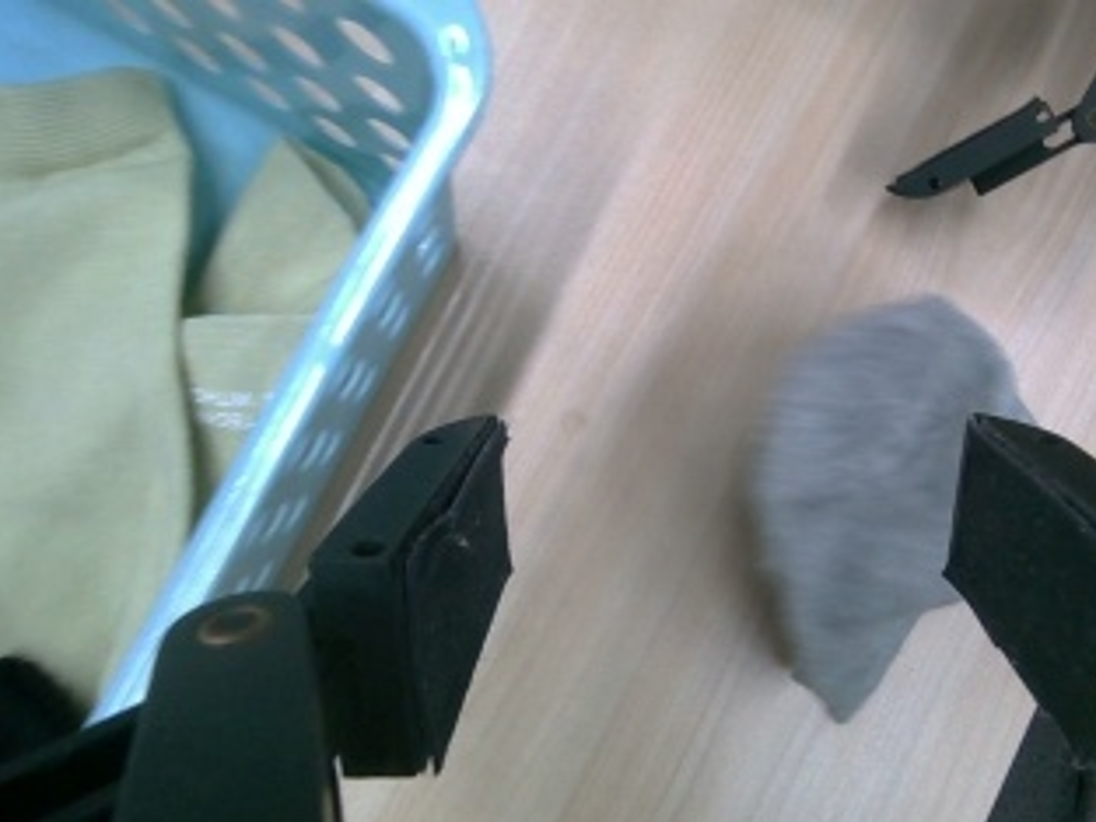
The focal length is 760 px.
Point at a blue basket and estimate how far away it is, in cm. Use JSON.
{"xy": [386, 264], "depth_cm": 10.1}
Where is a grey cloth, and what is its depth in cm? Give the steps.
Location: (877, 473)
Opposite edges: (792, 673), (945, 301)
Size in pixels = √((945 − 792)² + (673 − 301)²) = 402 px
Real size ≈ 10.6 cm
Depth = focal length × real size ÷ size in pixels = 760 × 10.6 ÷ 402 = 20.0 cm
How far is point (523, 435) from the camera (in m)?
0.19
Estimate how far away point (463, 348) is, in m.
0.18
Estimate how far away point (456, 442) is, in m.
0.09
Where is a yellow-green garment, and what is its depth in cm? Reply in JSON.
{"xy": [33, 351], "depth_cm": 15.3}
